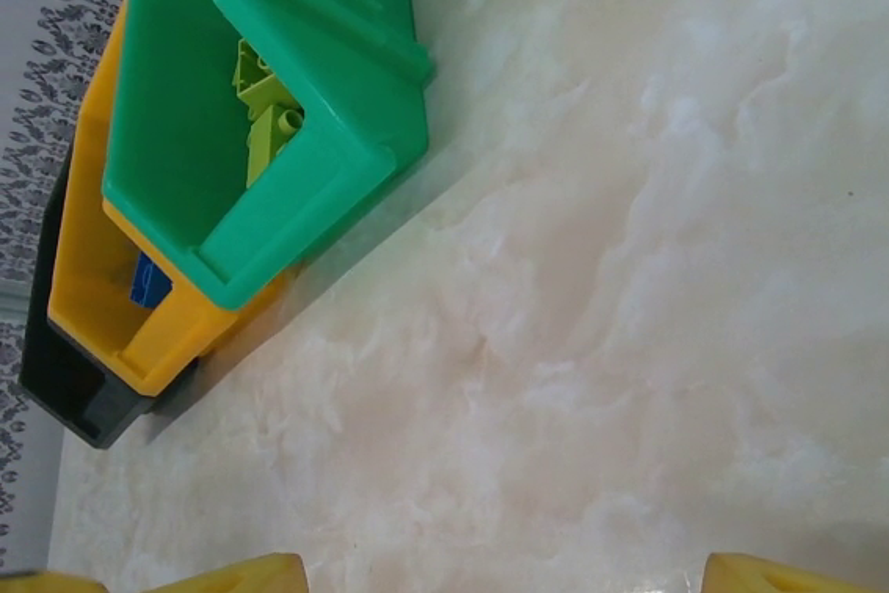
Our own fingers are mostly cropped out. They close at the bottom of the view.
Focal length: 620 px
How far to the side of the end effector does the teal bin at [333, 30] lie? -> left by 5.4 cm
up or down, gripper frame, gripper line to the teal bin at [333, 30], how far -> up by 8.0 cm
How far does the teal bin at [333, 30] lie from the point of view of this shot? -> 19.6 cm
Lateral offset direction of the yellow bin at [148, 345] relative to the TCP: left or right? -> left
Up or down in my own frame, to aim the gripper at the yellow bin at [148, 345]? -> down
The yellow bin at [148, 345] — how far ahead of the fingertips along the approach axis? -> 21.5 cm
